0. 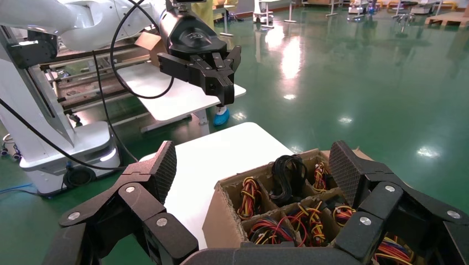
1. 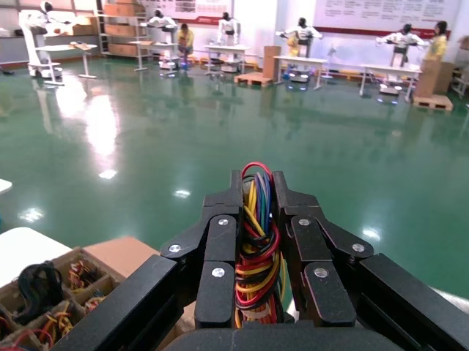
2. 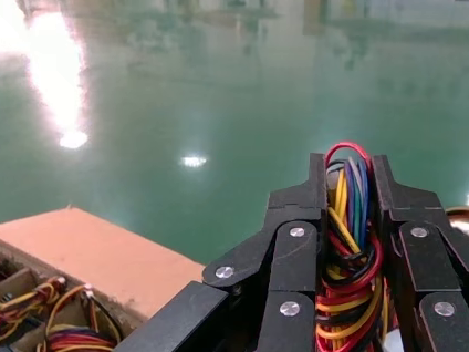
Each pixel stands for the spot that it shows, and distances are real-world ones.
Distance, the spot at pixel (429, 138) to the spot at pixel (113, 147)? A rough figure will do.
Roughly 178 centimetres.
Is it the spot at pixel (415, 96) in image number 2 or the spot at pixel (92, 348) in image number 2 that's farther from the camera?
The spot at pixel (415, 96) in image number 2 sits farther back.
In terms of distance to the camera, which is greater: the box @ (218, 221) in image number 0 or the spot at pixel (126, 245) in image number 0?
I'd go with the spot at pixel (126, 245) in image number 0.
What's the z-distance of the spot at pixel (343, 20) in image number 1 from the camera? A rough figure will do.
About 670 centimetres from the camera.
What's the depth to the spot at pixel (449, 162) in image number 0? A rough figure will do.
Around 176 centimetres.
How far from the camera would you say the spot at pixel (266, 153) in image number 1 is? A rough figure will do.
Looks like 350 centimetres.
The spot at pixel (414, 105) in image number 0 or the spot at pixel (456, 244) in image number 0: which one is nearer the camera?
Going with the spot at pixel (456, 244) in image number 0.
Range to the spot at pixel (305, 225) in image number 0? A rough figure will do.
42 centimetres.
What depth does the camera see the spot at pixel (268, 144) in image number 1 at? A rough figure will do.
About 375 centimetres.
